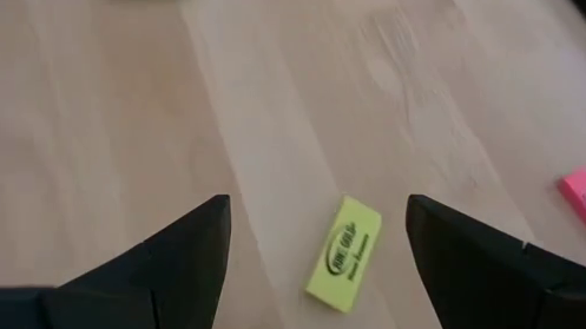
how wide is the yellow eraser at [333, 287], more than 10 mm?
Yes

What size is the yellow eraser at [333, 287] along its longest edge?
47 mm

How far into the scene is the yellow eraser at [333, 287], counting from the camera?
158 mm

